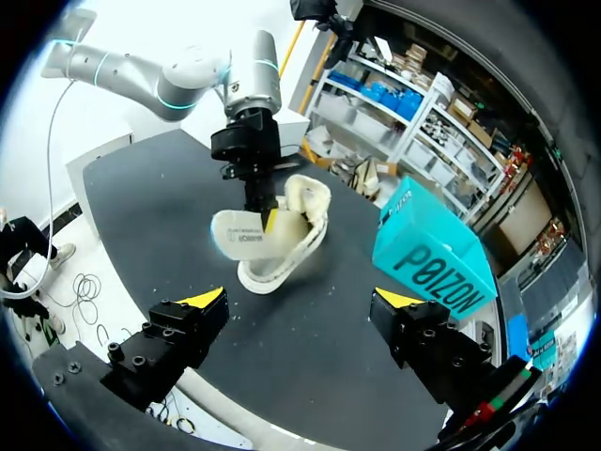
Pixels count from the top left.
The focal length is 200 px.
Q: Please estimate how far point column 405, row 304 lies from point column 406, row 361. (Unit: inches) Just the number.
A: 1.2
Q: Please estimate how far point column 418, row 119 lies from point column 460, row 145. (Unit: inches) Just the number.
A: 22.1
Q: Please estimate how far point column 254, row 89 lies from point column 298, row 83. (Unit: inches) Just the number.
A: 85.7
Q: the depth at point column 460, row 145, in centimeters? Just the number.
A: 151.2
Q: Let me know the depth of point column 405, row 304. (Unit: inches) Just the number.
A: 3.3
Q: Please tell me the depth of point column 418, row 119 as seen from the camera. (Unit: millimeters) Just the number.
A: 1623
